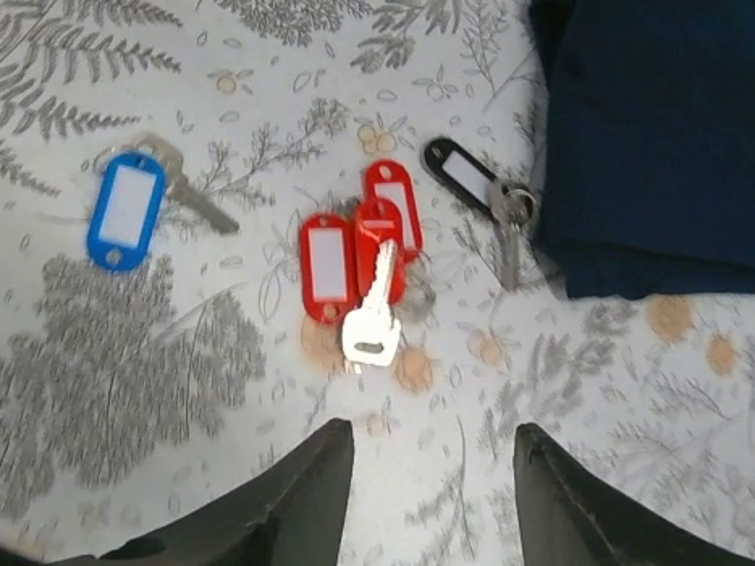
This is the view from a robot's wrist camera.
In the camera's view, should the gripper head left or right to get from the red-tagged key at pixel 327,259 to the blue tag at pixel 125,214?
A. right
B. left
B
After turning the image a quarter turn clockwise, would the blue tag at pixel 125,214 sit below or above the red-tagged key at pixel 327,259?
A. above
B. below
A
